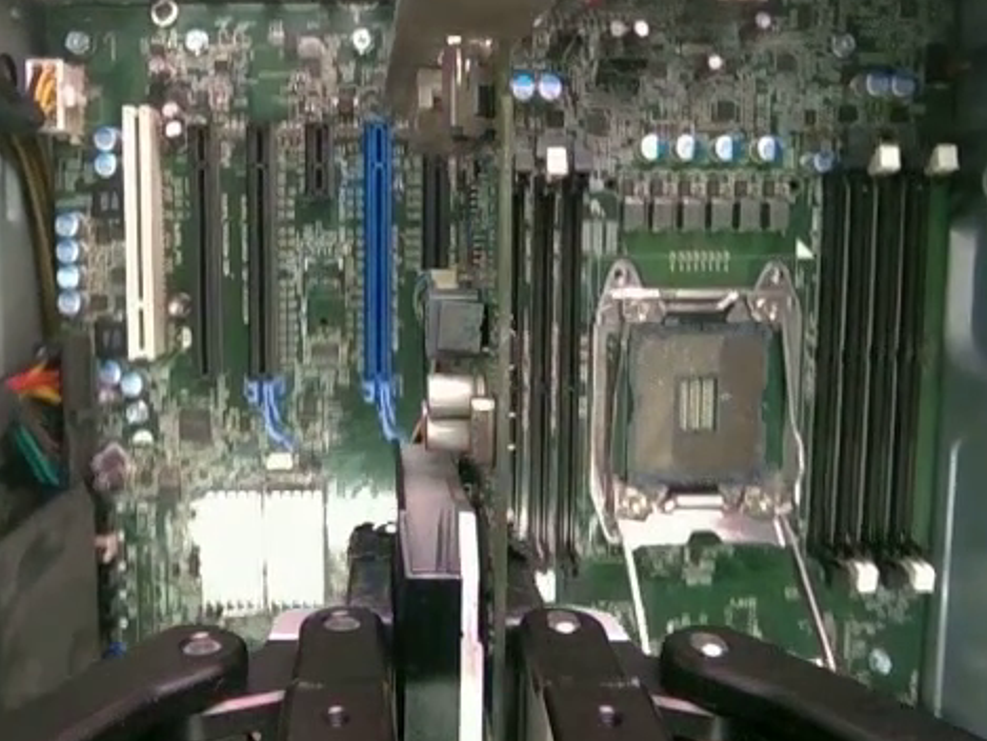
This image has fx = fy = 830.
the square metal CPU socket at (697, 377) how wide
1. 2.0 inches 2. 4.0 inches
1
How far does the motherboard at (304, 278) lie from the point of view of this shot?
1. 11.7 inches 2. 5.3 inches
1
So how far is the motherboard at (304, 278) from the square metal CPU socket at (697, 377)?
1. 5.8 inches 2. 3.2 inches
1
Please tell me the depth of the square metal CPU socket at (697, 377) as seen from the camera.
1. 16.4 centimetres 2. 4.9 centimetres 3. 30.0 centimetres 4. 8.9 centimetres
3
